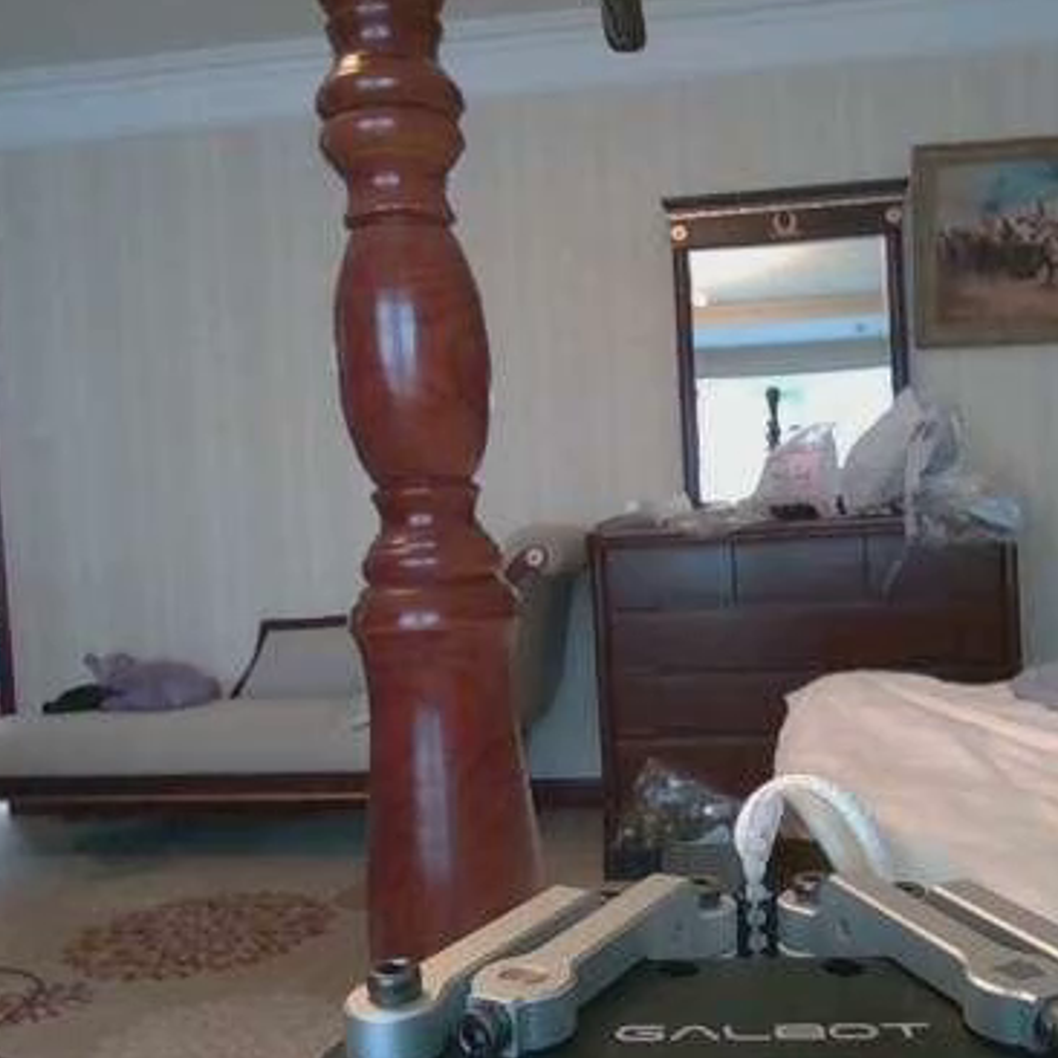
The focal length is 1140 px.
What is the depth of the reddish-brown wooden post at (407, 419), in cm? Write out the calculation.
Real span ~ 6.9 cm
Endpoints: (349, 424), (487, 413)
Span in pixels = sqrt((487 - 349)**2 + (424 - 413)**2) = 138 px
Depth = focal length * real span / span in pixels = 1140 * 6.9 / 138 = 57.0 cm
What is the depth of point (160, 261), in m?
3.71
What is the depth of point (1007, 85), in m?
3.38
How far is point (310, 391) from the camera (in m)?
3.68
